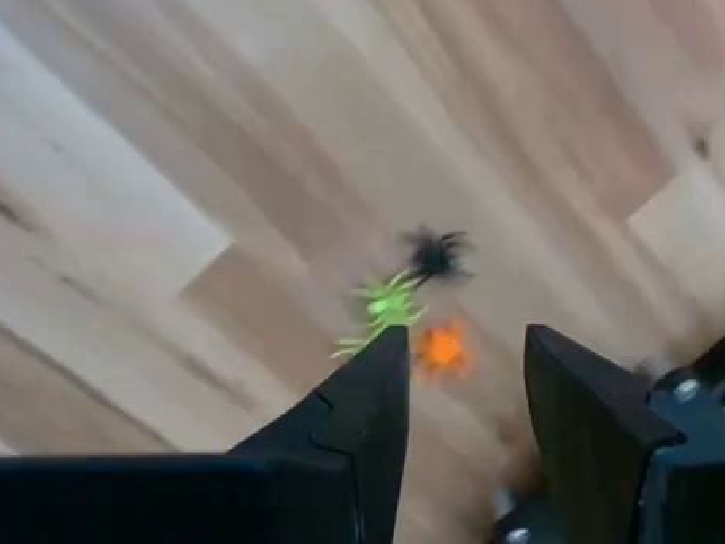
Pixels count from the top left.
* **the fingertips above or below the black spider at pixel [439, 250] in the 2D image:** below
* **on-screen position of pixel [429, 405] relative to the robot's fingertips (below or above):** below
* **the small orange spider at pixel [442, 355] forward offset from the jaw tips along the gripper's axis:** 11.4 centimeters
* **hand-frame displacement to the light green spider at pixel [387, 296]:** left by 2.9 centimeters, down by 4.1 centimeters, forward by 11.2 centimeters
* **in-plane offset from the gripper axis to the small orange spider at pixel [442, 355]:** left by 0.4 centimeters, down by 7.1 centimeters
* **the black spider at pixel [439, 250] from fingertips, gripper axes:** left by 0.5 centimeters, down by 2.1 centimeters, forward by 11.8 centimeters
